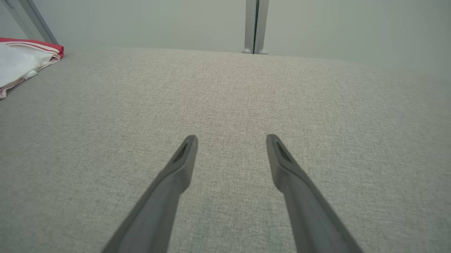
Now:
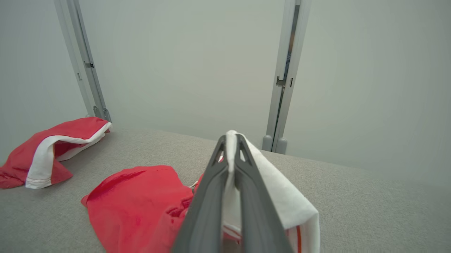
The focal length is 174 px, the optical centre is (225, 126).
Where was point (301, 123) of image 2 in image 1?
[282, 27]
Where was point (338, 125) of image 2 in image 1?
[323, 24]
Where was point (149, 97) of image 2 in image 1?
[102, 19]
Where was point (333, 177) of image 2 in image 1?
[310, 64]
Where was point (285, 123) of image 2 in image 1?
[264, 30]
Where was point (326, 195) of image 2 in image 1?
[299, 77]
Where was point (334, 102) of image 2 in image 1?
out of view
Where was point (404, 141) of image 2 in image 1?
[393, 37]
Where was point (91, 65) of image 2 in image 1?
out of view
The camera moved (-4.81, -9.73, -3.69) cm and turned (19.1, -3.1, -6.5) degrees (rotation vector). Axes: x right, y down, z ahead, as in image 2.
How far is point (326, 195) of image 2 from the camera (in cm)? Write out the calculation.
Same point in image 1: (299, 77)
Lens distortion: small
Corrected for the turn = (299, 77) rotated by (-19.1, 3.1, 6.5) degrees = (310, 145)
Shift in y = 145 - 195 = -50 px
Pixels from centre = 145 - 126 = 19 px
Depth = (focal length * move down - pixels from centre * move ahead) / shift = (174 * (-9.73) - 19 * (-3.69)) / (-50) = (-1693.02 - (-70.11)) / (-50) = -1622.91 / (-50) = 32.5 cm
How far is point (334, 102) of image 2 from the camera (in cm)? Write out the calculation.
Same point in image 1: out of view, so can't triangulate
Depth: about 64.1 cm
